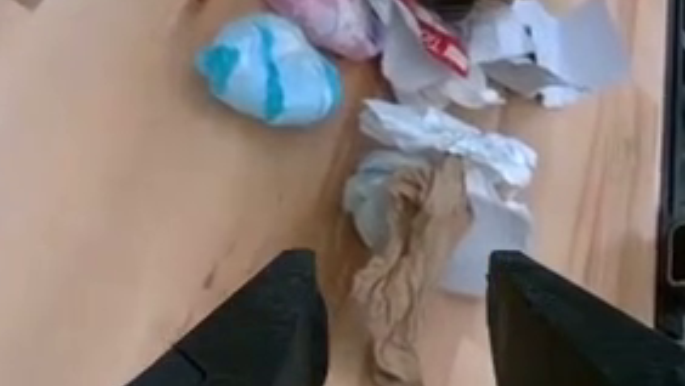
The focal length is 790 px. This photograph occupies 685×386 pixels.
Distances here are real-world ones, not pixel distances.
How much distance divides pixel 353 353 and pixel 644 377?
0.259 meters

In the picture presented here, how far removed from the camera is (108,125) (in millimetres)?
287

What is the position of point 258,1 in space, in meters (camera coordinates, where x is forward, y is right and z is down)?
(0.348, -0.038, -0.086)

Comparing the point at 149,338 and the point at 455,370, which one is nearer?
the point at 149,338

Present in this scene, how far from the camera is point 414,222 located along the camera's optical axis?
1.019 feet

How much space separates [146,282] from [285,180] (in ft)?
0.250

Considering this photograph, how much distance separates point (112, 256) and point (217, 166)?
0.057 meters

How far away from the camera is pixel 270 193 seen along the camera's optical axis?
0.322m

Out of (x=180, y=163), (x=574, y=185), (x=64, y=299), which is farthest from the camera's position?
(x=574, y=185)

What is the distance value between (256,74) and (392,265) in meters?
0.091

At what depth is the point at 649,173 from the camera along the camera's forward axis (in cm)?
50.0

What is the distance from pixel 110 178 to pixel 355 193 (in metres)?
0.099

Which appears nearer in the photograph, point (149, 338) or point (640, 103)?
point (149, 338)

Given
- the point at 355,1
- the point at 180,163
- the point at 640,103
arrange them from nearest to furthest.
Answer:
the point at 180,163 → the point at 355,1 → the point at 640,103

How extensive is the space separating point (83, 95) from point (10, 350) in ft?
0.306

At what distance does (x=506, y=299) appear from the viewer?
0.311 ft

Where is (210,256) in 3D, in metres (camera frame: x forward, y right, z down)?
(0.296, -0.050, 0.023)

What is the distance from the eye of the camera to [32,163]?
266mm

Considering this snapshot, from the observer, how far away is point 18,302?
0.822 ft

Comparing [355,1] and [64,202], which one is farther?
[355,1]

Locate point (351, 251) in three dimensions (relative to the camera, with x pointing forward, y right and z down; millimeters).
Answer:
(337, 3, 25)

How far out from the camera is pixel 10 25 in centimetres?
27.5

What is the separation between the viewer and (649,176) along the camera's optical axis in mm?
499
